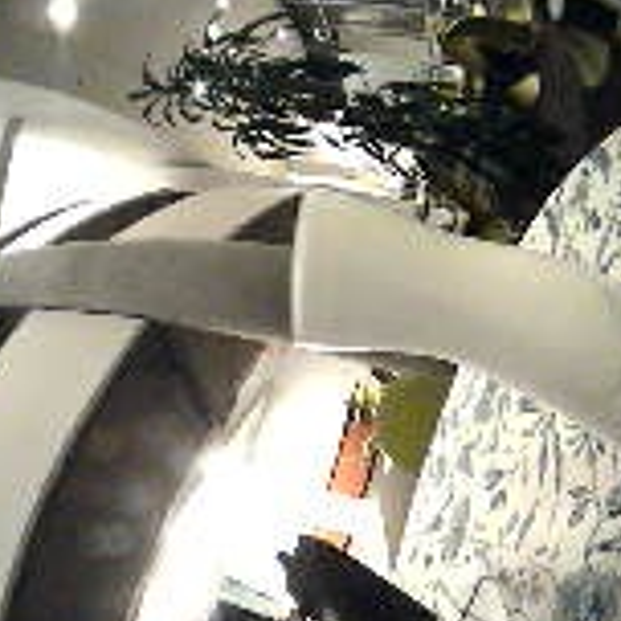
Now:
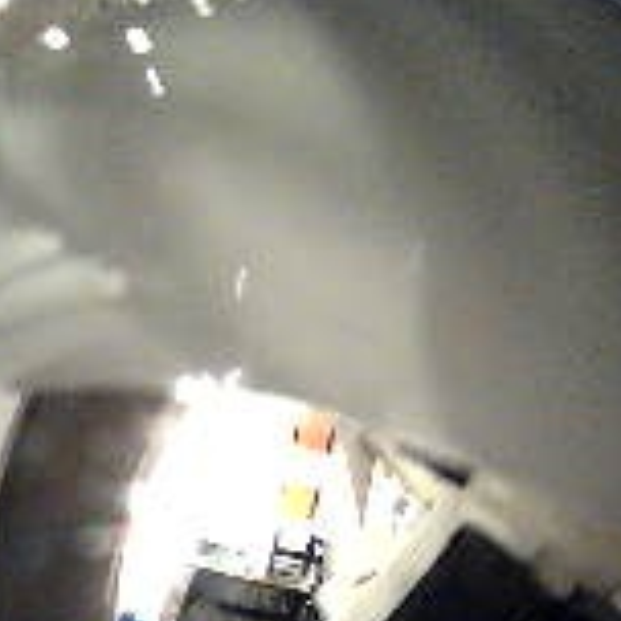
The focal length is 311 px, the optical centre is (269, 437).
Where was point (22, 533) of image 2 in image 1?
[62, 539]
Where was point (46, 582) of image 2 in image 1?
[75, 590]
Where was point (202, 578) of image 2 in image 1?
[224, 611]
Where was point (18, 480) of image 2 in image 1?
[68, 485]
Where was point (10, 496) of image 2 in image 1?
[57, 502]
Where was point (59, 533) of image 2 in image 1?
[95, 545]
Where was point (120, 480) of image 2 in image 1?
[159, 504]
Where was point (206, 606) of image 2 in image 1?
out of view
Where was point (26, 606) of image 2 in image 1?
[51, 610]
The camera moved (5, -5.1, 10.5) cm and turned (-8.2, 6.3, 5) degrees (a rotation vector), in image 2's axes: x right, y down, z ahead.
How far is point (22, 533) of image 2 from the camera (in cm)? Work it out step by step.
Same point in image 1: (62, 539)
Lens distortion: too large to triangulate
Estimated depth: about 155.2 cm
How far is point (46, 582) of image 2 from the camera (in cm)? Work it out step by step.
Same point in image 1: (75, 590)
Lens distortion: too large to triangulate
Estimated depth: about 181.3 cm
